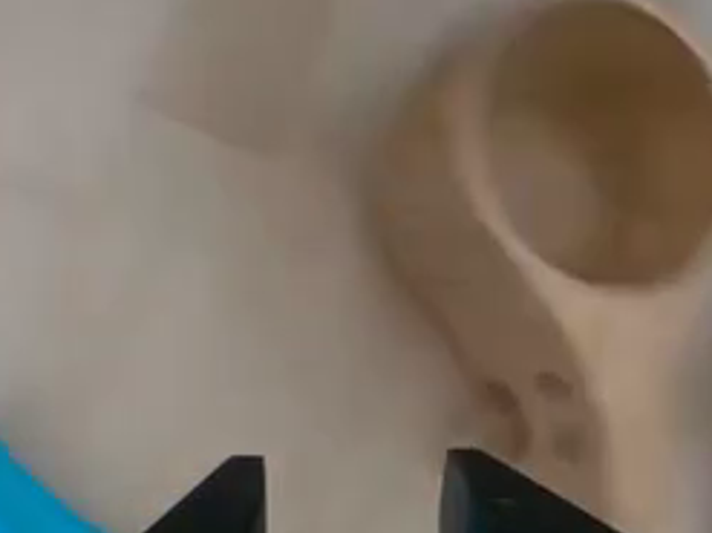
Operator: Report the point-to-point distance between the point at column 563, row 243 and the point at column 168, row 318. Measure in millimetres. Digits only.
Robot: 124
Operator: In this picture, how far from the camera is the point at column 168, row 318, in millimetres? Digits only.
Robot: 263
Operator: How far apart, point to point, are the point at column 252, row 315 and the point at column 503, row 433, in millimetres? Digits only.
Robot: 84
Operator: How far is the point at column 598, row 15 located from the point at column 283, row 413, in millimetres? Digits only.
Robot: 139
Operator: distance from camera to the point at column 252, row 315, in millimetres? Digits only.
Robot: 272
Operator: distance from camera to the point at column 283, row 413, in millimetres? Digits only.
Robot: 270
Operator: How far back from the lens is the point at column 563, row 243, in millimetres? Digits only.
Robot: 298
